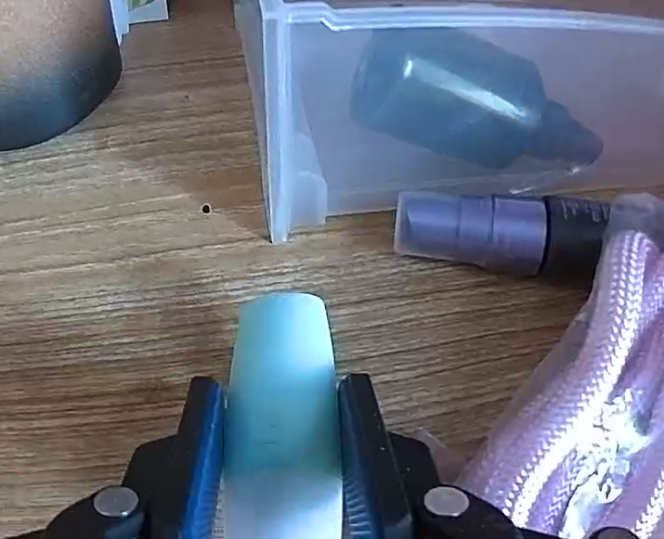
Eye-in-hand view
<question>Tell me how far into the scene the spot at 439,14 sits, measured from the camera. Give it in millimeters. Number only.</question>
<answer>124</answer>
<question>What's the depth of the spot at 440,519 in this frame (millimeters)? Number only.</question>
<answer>73</answer>
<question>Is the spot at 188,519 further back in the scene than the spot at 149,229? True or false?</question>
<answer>false</answer>
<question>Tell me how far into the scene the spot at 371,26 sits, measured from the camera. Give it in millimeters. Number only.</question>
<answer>122</answer>
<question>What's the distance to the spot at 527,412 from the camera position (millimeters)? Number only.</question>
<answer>125</answer>
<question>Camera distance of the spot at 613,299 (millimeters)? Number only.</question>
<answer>125</answer>
